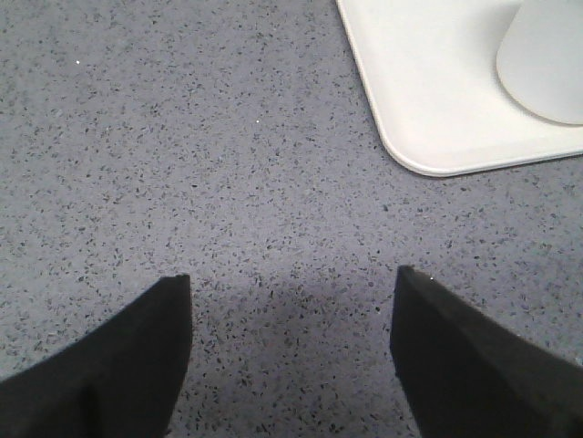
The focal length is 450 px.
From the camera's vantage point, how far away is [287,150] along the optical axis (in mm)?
282

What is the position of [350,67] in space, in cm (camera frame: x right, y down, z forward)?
(4.1, -9.1, 31.3)

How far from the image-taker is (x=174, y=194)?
26.6 cm

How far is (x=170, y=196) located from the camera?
0.266 meters

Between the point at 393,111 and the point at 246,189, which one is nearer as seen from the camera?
the point at 246,189

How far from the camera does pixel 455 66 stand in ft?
1.030

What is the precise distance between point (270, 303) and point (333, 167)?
0.092 metres

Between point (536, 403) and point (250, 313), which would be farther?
point (250, 313)

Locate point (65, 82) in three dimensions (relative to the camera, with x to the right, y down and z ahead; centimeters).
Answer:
(-15.3, -7.8, 30.3)

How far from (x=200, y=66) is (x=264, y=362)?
0.201 meters

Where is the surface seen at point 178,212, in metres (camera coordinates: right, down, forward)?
(-0.066, 0.008, 0.261)

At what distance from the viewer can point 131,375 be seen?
0.268 ft

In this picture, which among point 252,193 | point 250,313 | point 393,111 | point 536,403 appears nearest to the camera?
point 536,403

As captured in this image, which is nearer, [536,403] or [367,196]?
[536,403]

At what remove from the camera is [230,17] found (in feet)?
1.092

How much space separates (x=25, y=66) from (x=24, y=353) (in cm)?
19.4

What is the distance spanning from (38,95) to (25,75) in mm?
21

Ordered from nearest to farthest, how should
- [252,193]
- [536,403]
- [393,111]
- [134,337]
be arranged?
[536,403], [134,337], [252,193], [393,111]

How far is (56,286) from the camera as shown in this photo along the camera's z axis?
0.790 ft

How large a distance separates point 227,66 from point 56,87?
0.373 feet

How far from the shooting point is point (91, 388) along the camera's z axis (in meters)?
0.069

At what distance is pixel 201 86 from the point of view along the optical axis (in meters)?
0.304

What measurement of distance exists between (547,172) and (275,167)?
0.168 metres
